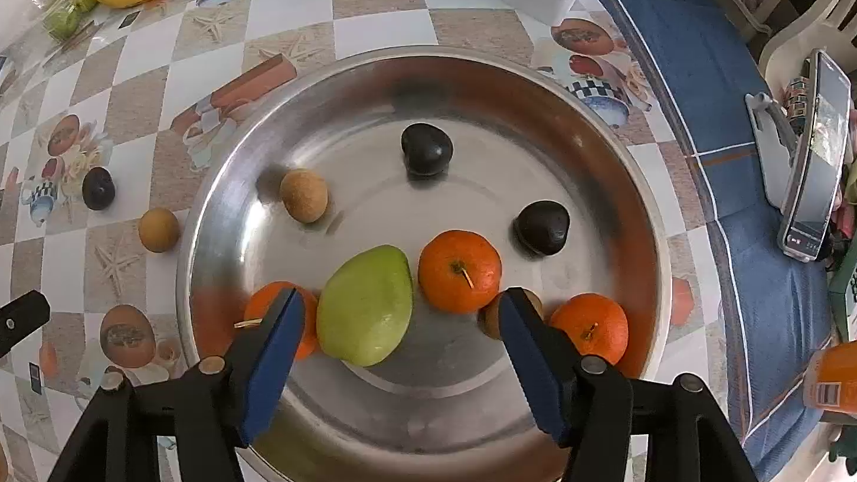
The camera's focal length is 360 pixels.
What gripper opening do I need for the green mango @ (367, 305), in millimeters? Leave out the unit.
39
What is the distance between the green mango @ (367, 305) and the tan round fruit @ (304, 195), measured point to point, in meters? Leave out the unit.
0.064
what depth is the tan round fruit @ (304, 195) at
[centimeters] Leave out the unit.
17.1
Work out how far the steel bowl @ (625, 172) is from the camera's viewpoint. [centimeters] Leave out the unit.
15.7
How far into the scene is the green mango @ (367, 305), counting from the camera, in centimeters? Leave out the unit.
13.9
